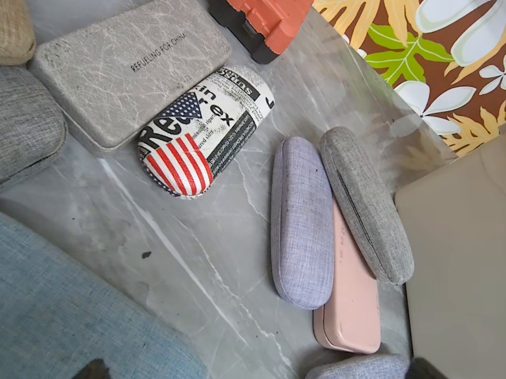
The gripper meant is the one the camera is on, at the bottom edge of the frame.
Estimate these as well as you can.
The distance from the fingertips to the blue case at 7,327 is 109 mm.
